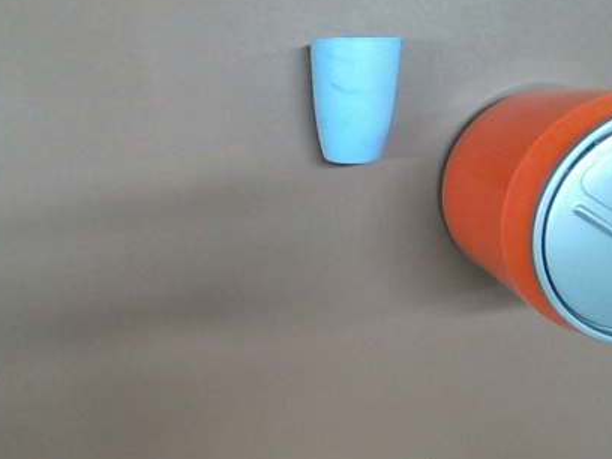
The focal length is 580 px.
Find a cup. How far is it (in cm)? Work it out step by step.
Pixel: (356, 99)
Opposite edges: (355, 38), (355, 164)
Size in pixels = 164 - 38 = 126 px
Real size ≈ 11.0 cm
Distance = focal length · real size / size in pixels = 580 · 11.0 / 126 = 50.6 cm
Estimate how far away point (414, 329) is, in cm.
61.2
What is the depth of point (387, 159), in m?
0.56
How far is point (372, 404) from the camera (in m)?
0.64
